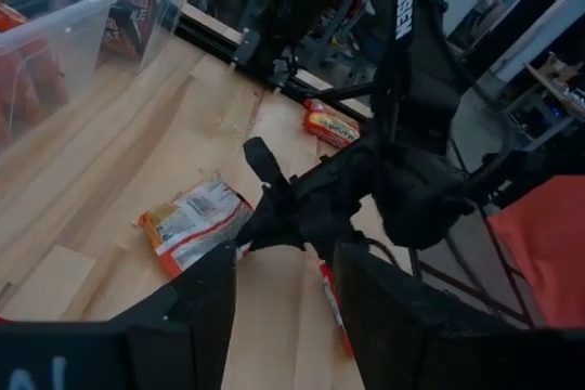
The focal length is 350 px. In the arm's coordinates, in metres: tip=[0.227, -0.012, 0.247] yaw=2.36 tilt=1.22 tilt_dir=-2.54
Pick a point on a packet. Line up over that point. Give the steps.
Packet: at (193, 221)
Where the gripper would land: below the picture
Offset right in the picture ≈ 0.013 m
Offset up in the picture ≈ 0.204 m
Picture right, in the arm's axes = (cos(yaw), sin(yaw)) = (cos(2.36), sin(2.36)) = (-0.710, 0.704)
Picture up, in the arm's axes = (-sin(yaw), cos(yaw)) = (-0.704, -0.710)
Move = offset right · picture right + offset up · picture up = 0.013 · (-0.710, 0.704) + 0.204 · (-0.704, -0.710) = (-0.153, -0.136) m
New position = tip + move = (0.227, -0.012) + (-0.153, -0.136) = (0.074, -0.148) m
Length of the move = √((-0.153)² + (-0.136)²) = 0.205 m
Lined up before the move (within 0.02 m)? 0.205 ≥ 0.02, so no
